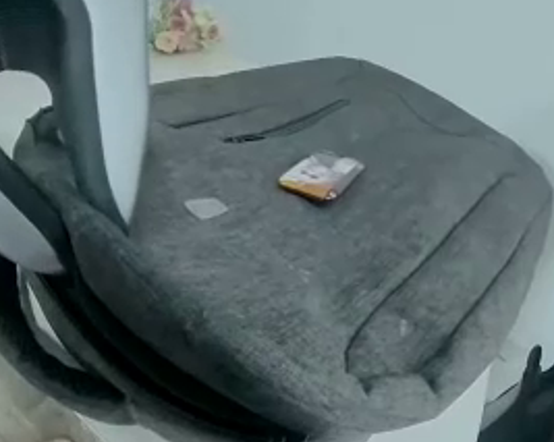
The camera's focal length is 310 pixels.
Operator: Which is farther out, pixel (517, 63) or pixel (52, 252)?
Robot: pixel (517, 63)
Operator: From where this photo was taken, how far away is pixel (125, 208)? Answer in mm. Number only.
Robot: 100
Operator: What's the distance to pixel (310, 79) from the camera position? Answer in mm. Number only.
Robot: 347
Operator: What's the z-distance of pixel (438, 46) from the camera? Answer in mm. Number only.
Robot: 620
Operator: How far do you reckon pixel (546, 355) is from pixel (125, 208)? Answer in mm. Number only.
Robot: 1080
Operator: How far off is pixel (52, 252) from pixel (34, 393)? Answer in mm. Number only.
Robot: 991
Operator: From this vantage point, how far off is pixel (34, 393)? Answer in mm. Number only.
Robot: 685
